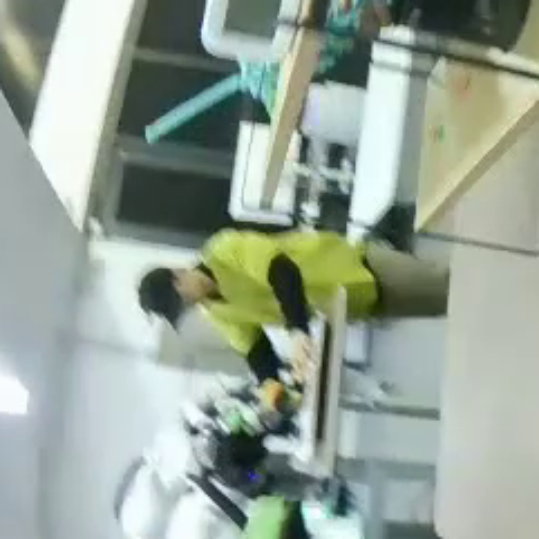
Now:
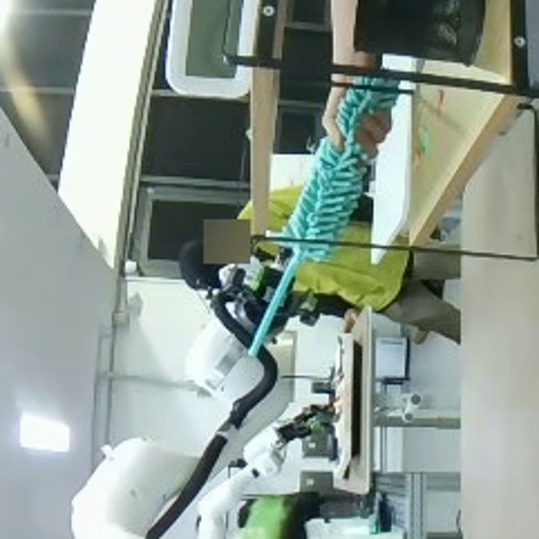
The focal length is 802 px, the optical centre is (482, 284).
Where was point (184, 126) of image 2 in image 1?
[166, 89]
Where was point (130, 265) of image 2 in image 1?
[97, 227]
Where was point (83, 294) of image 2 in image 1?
[48, 254]
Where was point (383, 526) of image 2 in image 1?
[340, 512]
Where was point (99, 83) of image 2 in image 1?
[83, 44]
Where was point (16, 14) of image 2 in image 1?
out of view
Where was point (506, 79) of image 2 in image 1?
out of view
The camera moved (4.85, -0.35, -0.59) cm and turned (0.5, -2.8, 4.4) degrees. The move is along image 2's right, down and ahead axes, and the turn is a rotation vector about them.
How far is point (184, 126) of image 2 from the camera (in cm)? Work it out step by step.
Match in image 1: (166, 89)
Lens distortion: too large to triangulate
Depth ≈ 523.1 cm
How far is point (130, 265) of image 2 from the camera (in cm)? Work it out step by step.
Match in image 1: (97, 227)
Lens distortion: too large to triangulate
Depth ≈ 517.6 cm
